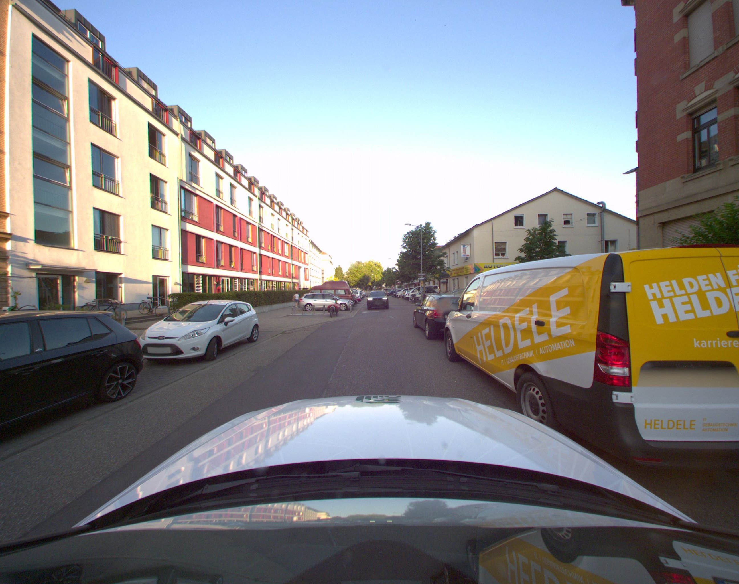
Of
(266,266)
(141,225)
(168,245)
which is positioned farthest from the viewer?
(266,266)

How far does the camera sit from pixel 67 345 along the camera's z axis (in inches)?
147

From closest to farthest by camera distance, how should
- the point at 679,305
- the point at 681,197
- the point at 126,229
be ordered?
1. the point at 679,305
2. the point at 681,197
3. the point at 126,229

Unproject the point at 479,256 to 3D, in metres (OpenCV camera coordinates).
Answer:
(11.29, -3.64, 29.81)

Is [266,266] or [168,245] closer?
[168,245]

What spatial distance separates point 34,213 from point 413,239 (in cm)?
2783

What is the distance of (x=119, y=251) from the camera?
1698 centimetres

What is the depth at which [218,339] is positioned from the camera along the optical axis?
736cm

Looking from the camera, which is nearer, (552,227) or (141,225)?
(141,225)

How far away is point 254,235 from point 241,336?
31.1 m

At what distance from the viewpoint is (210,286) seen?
2657 cm

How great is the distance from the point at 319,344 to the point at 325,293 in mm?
14743

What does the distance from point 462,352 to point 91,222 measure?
2050cm

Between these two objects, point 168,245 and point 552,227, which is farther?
point 552,227

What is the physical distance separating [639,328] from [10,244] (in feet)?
66.5

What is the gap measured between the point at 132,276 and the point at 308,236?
1898 inches

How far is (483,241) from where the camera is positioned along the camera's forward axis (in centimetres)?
2980

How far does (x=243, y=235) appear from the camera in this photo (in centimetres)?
3319

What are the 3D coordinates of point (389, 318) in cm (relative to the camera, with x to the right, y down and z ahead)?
(80, 150, 1470)

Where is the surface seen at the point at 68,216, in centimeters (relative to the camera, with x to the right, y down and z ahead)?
(-1589, -381, 1435)

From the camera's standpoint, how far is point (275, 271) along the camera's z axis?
43.3 metres

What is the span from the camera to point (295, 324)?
1372 centimetres

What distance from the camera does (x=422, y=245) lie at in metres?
31.8
